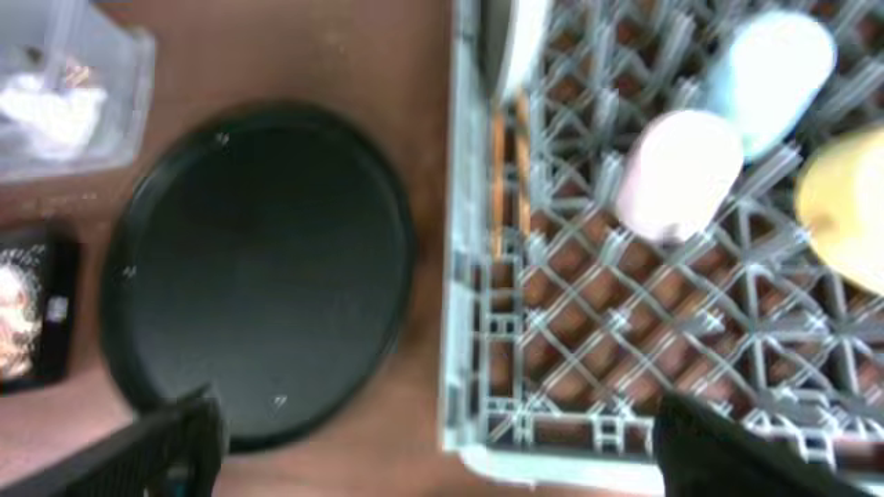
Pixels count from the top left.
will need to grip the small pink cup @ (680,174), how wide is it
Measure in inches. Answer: 2.5 inches
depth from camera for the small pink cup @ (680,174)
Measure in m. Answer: 0.277 metres
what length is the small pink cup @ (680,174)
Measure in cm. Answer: 10.1 centimetres
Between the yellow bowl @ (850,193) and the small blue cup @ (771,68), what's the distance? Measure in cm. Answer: 9.0 centimetres
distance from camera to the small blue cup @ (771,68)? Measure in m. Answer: 0.277 metres
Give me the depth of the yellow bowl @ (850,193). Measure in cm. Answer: 27.1 centimetres
